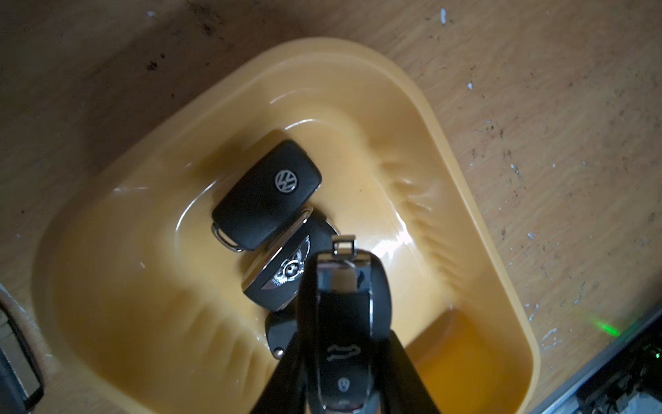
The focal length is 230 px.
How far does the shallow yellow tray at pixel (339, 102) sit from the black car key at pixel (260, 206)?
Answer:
Roughly 6.9cm
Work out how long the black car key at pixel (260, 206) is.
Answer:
Roughly 7.2cm
